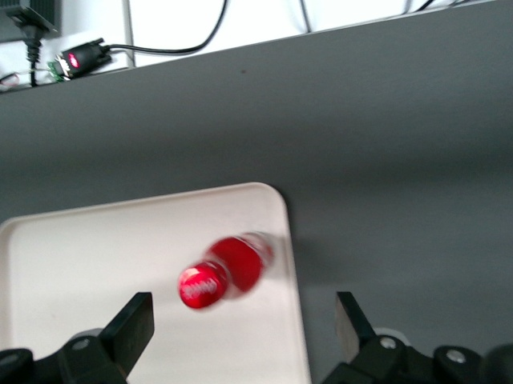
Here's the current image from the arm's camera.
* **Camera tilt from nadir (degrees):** 9 deg
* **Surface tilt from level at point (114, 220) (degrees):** 0 deg
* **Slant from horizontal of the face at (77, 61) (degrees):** 17 deg
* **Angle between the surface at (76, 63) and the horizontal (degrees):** 17 deg
